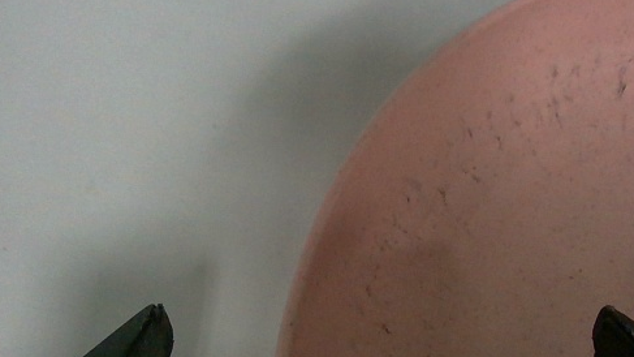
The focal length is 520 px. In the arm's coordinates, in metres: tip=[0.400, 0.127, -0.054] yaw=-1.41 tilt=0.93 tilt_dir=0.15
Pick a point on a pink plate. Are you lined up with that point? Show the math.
Pink plate: at (546, 179)
Where the gripper would land if lowered vertically: (360, 325)
Error right in the image ≈ 0.050 m
Error up in the image ≈ 0.040 m
Image right, in the arm's axes = (cos(yaw), sin(yaw)) = (cos(-1.41), sin(-1.41)) = (0.160, -0.987)
Image up, in the arm's axes = (-sin(yaw), cos(yaw)) = (0.987, 0.160)
Move = error right · image right + error up · image up = 0.050 · (0.160, -0.987) + 0.040 · (0.987, 0.160) = (0.047, -0.043) m
Goal = tip + move = (0.400, 0.127) + (0.047, -0.043) = (0.447, 0.084) m
Distance to move = √(0.047² + (-0.043)²) = 0.064 m
Lined up (within 0.02 m)? 0.064 ≥ 0.02, so no
